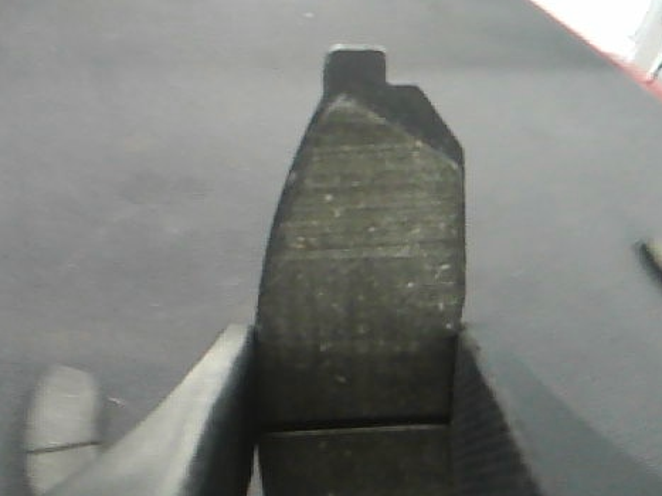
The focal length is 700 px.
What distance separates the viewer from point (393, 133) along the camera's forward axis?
4.40 inches

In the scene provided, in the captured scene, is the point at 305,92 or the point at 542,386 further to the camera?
the point at 305,92

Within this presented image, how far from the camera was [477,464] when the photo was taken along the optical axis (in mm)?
101

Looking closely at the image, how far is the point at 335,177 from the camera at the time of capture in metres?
0.112

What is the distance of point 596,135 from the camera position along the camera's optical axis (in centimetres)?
82.2

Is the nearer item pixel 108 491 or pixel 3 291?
pixel 108 491

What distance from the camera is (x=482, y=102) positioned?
32.49 inches

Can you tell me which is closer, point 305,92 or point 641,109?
point 305,92

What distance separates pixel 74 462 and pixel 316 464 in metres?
0.287

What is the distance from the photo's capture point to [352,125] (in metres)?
0.112

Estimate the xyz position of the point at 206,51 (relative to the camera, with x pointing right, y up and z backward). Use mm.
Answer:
(-138, 218, -765)

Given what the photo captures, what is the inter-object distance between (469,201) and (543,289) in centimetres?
11.6

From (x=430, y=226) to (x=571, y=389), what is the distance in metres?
0.425

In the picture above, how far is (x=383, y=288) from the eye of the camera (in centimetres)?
11.4

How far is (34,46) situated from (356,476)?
2.267ft

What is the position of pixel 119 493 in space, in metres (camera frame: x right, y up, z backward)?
(-0.022, -0.025, -0.076)

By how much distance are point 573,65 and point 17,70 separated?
0.728 meters

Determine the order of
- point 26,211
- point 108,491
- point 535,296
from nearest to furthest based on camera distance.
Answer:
point 108,491
point 26,211
point 535,296

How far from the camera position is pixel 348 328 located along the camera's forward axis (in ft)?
0.376

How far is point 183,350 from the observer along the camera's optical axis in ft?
1.475

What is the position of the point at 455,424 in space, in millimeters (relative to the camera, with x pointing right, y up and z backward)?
(20, -28, -115)

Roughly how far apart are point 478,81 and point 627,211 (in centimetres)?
27.1

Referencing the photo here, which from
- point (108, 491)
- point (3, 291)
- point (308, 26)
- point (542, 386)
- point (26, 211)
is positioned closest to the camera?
point (108, 491)
